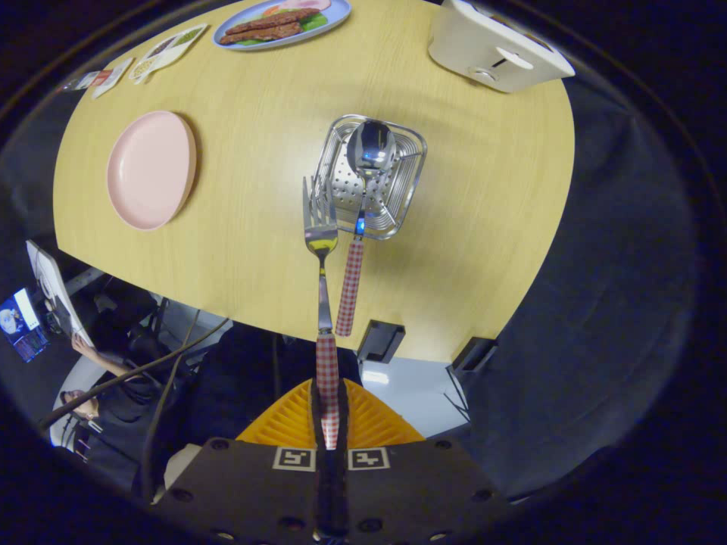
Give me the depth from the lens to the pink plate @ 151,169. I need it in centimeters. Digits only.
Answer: 22.5
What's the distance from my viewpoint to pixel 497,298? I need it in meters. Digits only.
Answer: 0.336
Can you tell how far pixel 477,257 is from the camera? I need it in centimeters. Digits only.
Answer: 30.7
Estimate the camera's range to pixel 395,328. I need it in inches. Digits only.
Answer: 13.9
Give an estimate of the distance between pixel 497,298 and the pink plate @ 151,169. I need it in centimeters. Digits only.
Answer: 57.9
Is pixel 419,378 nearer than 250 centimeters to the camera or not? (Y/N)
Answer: Y.
